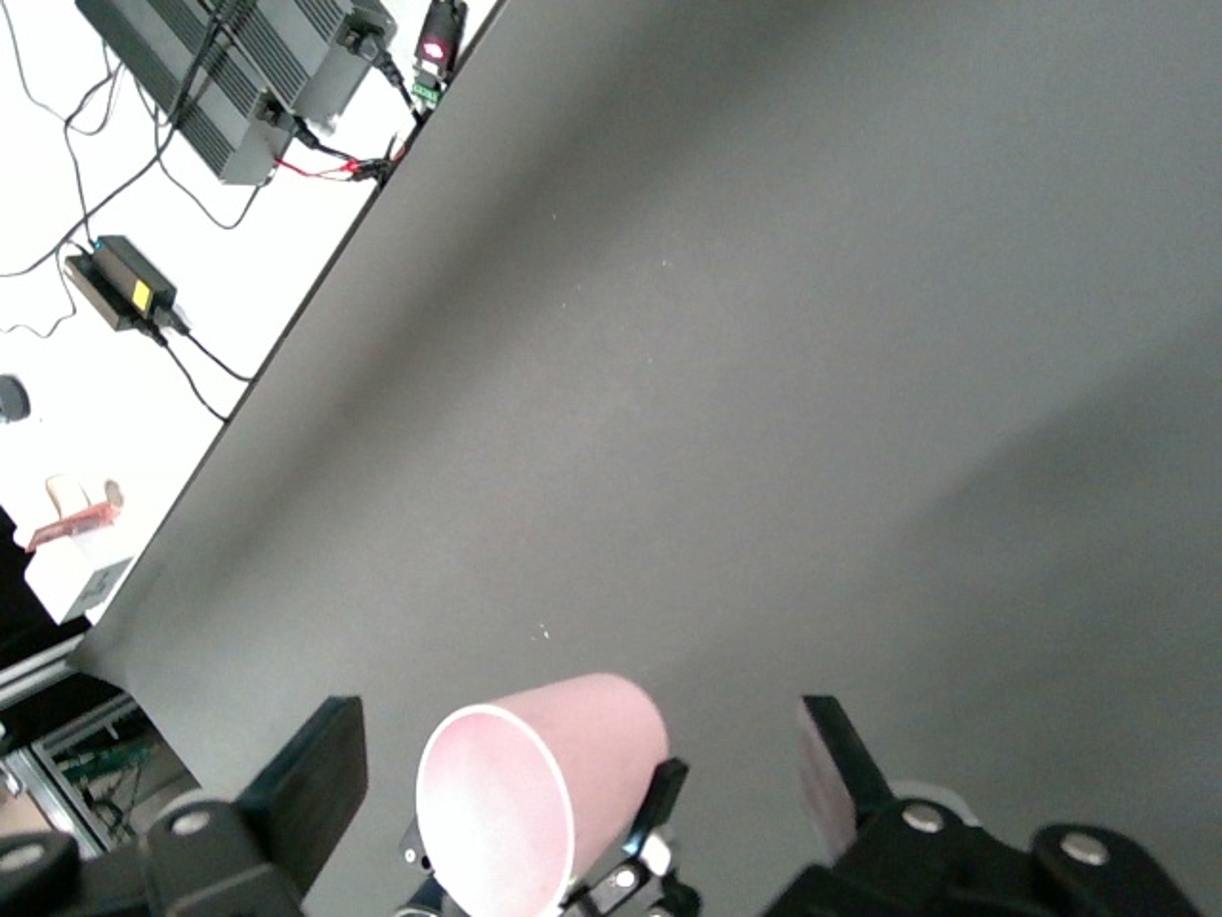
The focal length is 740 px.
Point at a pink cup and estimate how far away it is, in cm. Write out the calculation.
Pixel: (531, 778)
Edges: (423, 833), (651, 771)
Apparent size = √((651 - 423)² + (833 - 771)²) = 236 px
Physical size ≈ 9.7 cm
Depth = focal length × physical size / apparent size = 740 × 9.7 / 236 = 30.4 cm
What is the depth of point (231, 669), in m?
1.022
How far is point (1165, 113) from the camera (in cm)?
44.5
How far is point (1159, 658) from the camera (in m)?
0.530
